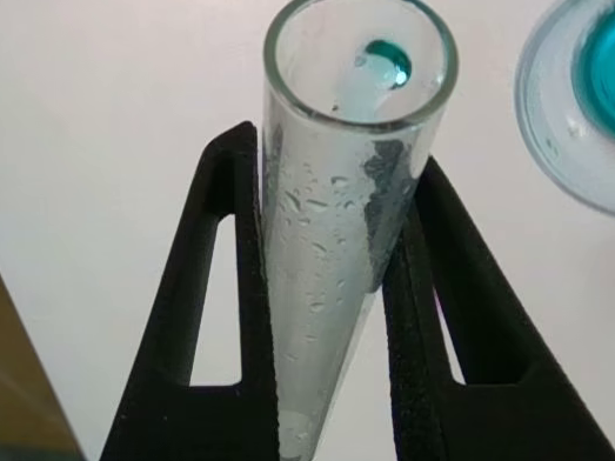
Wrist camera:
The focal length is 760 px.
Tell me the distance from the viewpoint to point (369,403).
~16 inches
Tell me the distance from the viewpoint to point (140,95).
~16 inches
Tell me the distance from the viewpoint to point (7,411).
~82 inches
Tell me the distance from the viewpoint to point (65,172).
~18 inches
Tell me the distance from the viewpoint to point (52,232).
~19 inches
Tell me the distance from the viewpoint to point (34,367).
~76 inches
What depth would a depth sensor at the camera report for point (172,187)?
~16 inches
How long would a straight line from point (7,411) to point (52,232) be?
~71 inches
